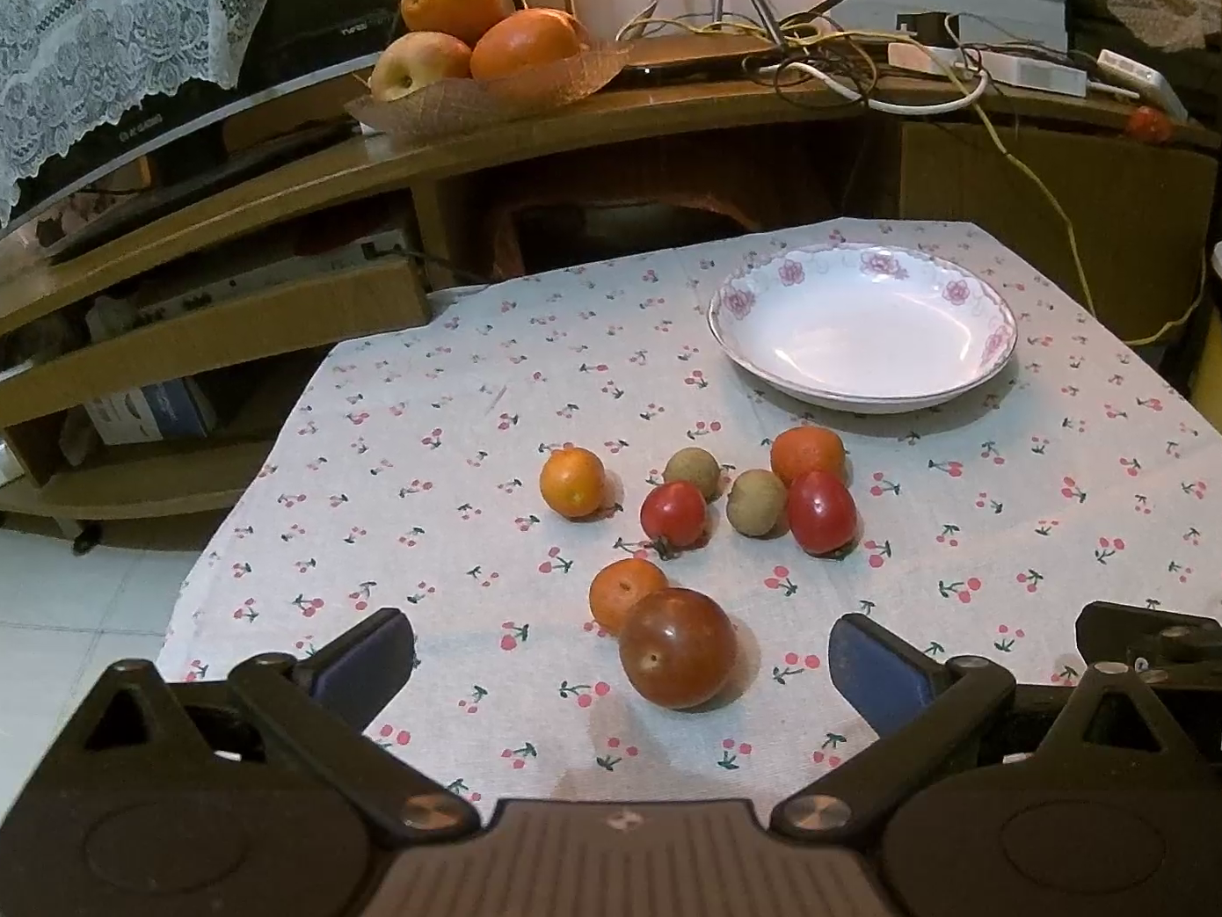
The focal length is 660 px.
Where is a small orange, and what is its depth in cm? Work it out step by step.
Location: (625, 592)
Edges: (592, 617), (651, 562)
Size in pixels = √((651 − 592)² + (617 − 562)²) = 81 px
Real size ≈ 3.0 cm
Depth = focal length × real size ÷ size in pixels = 660 × 3.0 ÷ 81 = 24.4 cm
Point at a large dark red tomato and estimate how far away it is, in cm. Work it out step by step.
Location: (677, 649)
Edges: (657, 592), (700, 705)
Size in pixels = √((700 − 657)² + (705 − 592)²) = 121 px
Real size ≈ 4.1 cm
Depth = focal length × real size ÷ size in pixels = 660 × 4.1 ÷ 121 = 22.4 cm
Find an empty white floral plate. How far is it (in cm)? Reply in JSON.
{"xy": [862, 324], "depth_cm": 38.5}
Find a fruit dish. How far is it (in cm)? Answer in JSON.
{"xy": [487, 79], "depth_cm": 38.8}
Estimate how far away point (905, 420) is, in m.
0.322
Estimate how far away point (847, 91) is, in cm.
43.4
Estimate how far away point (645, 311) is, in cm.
45.0
